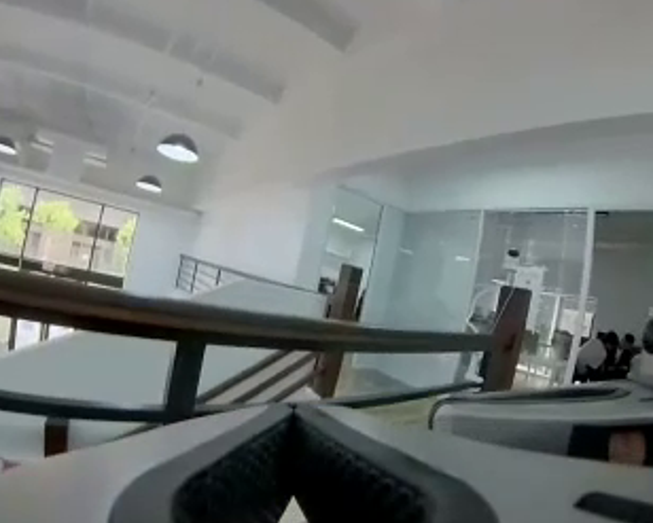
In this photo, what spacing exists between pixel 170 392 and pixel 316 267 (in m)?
3.150

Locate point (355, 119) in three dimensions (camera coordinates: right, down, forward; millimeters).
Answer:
(293, -1364, 2927)

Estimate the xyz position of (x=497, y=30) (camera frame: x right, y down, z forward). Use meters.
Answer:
(1.247, -1.613, 1.857)

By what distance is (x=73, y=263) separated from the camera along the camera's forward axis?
16.404 ft

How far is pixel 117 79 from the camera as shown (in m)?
3.883

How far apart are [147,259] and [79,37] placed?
3.949 m

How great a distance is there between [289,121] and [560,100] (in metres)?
3.127

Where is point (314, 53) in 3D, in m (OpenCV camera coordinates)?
(-0.094, -2.470, 3.395)

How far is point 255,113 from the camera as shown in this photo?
15.400 feet

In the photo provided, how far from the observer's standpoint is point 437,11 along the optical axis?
2.287 metres

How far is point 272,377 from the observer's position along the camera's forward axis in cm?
220.8

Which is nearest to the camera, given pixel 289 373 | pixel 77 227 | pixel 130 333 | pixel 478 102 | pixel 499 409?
pixel 499 409

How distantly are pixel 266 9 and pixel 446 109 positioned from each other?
222.1cm

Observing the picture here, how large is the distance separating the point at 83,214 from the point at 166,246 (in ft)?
5.755

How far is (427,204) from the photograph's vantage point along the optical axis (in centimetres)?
425.1

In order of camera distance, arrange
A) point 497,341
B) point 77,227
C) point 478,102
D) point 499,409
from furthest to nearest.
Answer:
point 77,227, point 478,102, point 497,341, point 499,409

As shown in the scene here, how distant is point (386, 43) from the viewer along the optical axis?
2721 millimetres

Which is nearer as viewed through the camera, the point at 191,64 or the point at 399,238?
the point at 191,64

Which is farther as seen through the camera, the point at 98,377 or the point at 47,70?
the point at 47,70

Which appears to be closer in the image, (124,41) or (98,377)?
(98,377)

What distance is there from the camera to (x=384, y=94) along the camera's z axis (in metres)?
2.662

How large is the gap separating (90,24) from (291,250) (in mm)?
3832

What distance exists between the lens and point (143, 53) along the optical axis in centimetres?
340.0
